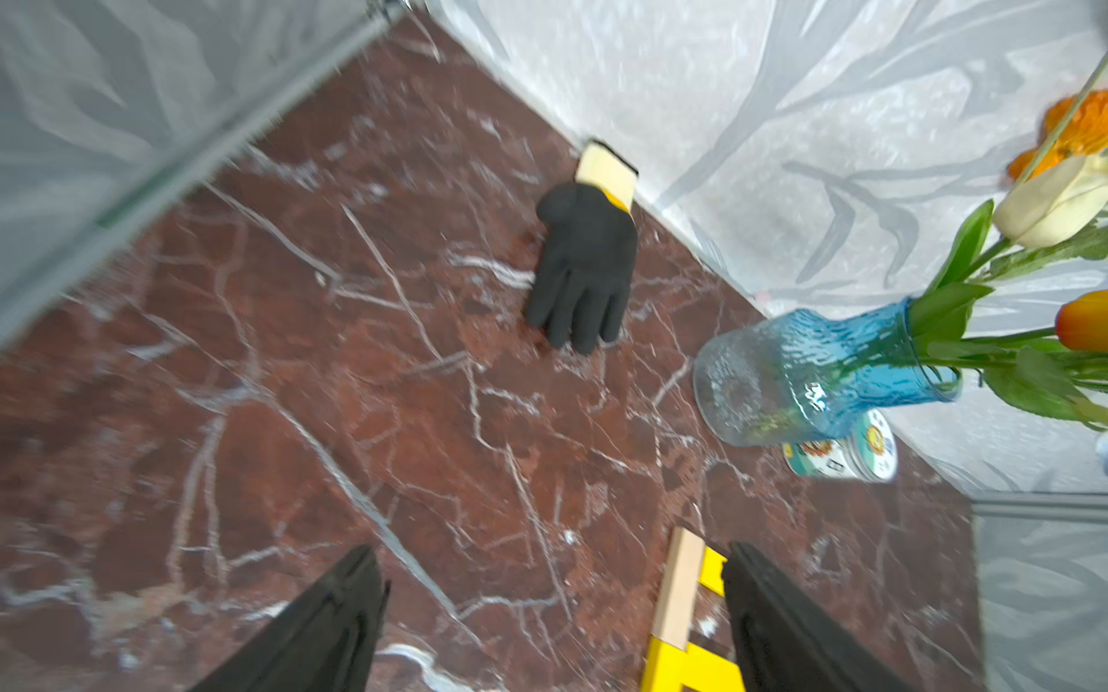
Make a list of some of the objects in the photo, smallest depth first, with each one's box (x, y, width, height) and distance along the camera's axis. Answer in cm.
yellow wooden block: [650, 527, 55, 123]; 34.8 cm
blue glass vase: [694, 299, 267, 148]; 34.8 cm
black work glove: [526, 182, 112, 173]; 38.1 cm
tin can: [783, 410, 114, 73]; 42.1 cm

